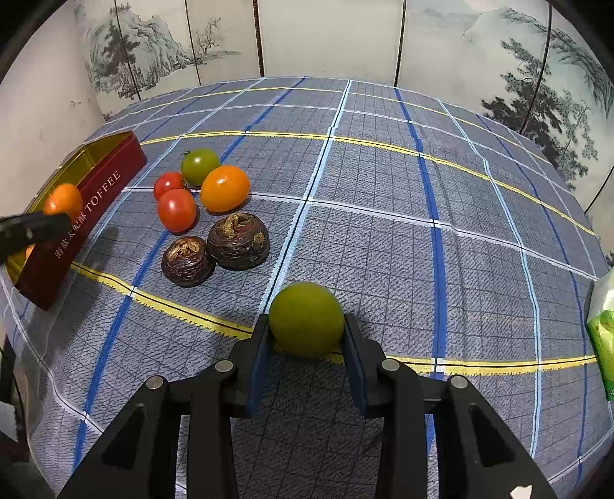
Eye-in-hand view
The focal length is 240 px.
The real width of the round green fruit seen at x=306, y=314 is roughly 0.034 m.
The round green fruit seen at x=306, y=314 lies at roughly 0.099 m from the camera.
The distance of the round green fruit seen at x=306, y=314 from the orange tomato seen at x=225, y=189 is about 0.112 m.
